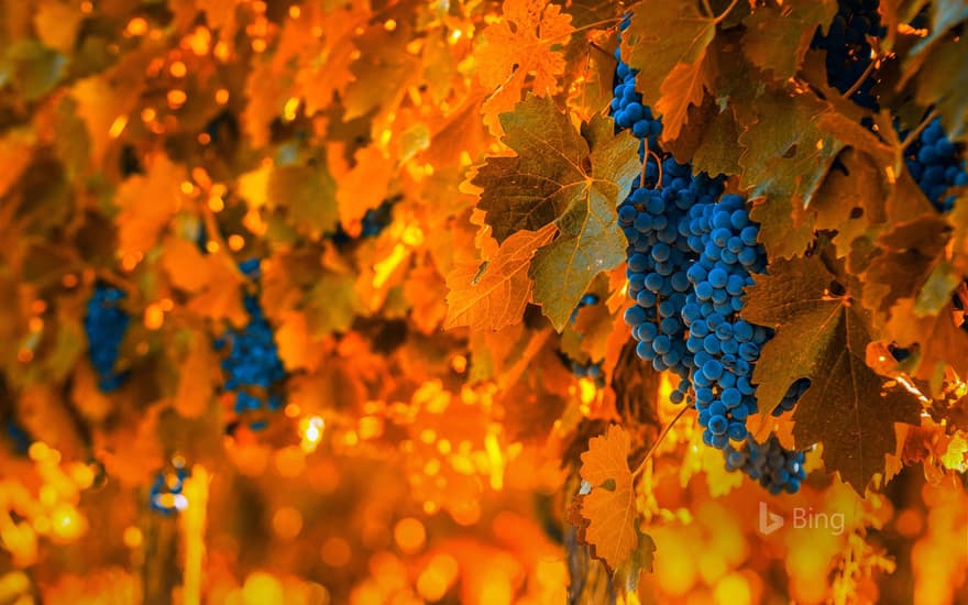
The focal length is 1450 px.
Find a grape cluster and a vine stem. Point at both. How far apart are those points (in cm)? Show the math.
Grape cluster: pixel (694, 284), depth ≈ 74.5 cm
Vine stem: pixel (658, 442), depth ≈ 81.2 cm
Offset across the image ≈ 8.9 cm
Depth offset = 81.2 − 74.5 = 6.7 cm
Total distance = √(offset across the image² + depth offset²) = √(8.9² + 6.7²) = 11.1 cm
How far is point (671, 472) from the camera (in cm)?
104.7
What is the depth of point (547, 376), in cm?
104.4
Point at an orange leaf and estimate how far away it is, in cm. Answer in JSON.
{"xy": [609, 497], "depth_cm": 78.9}
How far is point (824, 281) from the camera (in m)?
0.725
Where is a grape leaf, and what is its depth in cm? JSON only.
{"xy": [829, 370], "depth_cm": 72.0}
